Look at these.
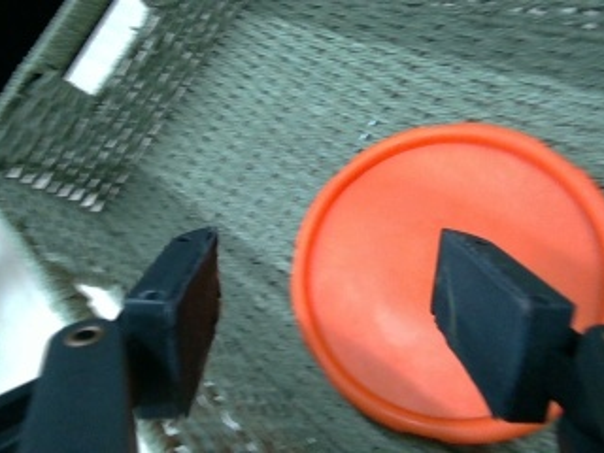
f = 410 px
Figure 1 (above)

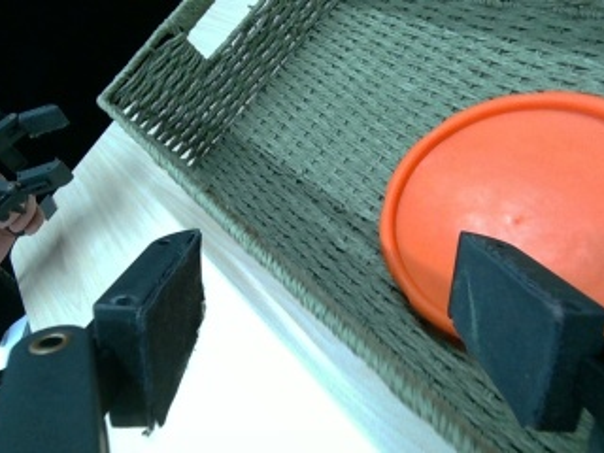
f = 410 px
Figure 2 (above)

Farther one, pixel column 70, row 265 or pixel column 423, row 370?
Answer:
pixel column 70, row 265
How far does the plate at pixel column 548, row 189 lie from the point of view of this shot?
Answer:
22.3 cm
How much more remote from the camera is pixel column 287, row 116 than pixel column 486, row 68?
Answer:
8.2 cm
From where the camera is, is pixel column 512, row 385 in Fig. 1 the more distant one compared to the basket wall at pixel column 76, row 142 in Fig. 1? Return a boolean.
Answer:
false
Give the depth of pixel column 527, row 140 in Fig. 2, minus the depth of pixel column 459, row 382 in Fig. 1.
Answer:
5.8 cm
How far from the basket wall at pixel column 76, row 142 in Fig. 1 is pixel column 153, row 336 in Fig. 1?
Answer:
30.2 cm
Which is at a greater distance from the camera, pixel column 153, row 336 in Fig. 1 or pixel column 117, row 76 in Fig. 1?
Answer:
pixel column 117, row 76 in Fig. 1
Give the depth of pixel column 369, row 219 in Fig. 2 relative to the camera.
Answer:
29.0 cm
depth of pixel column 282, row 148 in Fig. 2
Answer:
36.4 cm
